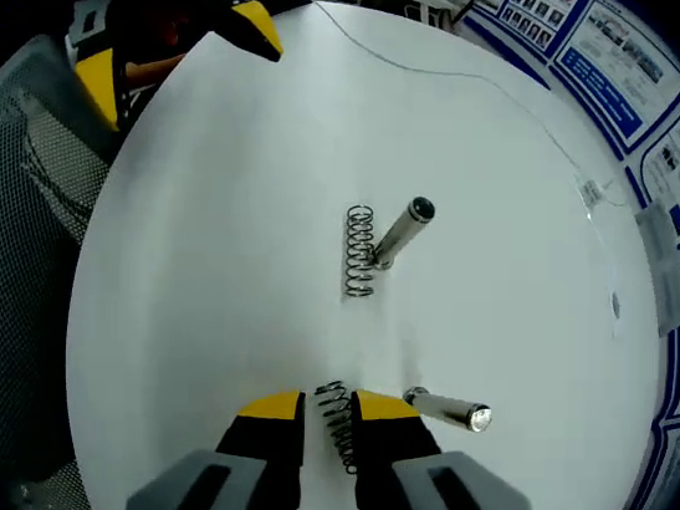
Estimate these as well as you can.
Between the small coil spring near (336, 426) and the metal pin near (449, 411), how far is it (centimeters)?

5.9 centimetres

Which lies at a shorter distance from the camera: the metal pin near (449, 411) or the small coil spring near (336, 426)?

The metal pin

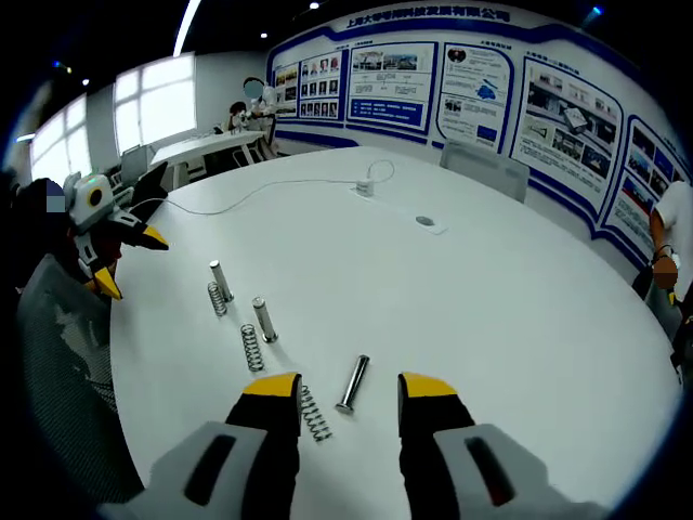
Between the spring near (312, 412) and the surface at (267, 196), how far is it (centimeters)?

48.4 centimetres

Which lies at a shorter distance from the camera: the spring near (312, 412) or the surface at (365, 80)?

The spring near (312, 412)

